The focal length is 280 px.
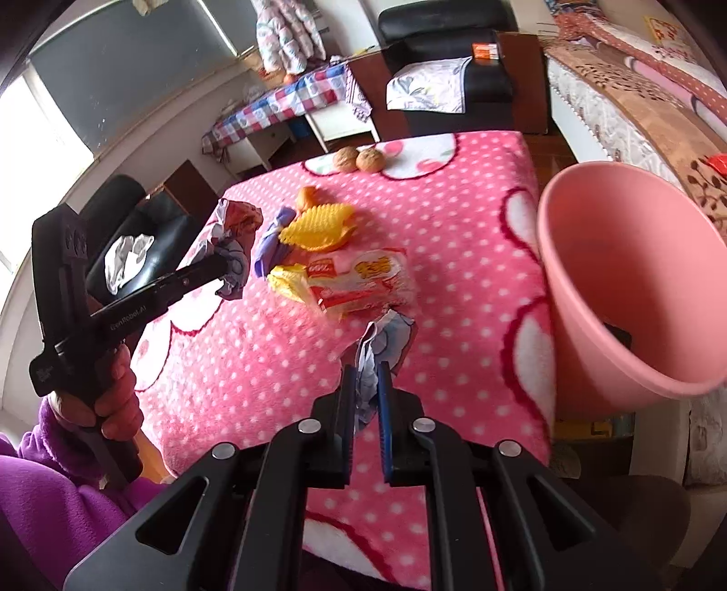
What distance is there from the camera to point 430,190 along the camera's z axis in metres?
0.28

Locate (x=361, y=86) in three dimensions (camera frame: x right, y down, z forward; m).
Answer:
(-0.017, -1.057, 1.092)

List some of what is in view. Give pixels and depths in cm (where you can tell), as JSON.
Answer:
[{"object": "big wad", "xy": [236, 237], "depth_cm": 20.7}, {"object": "snack bag", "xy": [364, 282], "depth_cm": 20.3}, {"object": "basin", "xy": [614, 273]}, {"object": "blanket", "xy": [455, 227], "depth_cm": 23.5}, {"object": "small crumpled wrapper scrap", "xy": [380, 350], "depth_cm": 13.2}, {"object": "purple fleece sleeve", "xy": [55, 491]}]

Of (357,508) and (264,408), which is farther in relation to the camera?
(264,408)

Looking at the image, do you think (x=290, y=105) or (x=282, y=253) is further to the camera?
(x=290, y=105)

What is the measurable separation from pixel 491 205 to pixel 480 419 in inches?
7.23

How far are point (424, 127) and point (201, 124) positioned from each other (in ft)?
5.38

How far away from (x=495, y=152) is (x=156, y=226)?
156.3cm

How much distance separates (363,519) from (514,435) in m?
0.10

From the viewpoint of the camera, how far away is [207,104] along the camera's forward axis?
1519mm

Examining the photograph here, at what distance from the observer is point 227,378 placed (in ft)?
0.77

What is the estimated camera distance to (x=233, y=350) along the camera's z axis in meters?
0.25

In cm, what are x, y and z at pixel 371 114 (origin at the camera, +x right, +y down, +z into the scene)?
(3.5, -96.7, 123.6)

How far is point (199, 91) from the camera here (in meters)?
1.41

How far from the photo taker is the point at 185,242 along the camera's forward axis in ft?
3.30

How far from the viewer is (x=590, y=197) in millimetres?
193

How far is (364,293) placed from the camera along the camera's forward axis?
7.80 inches

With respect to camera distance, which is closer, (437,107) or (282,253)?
(282,253)
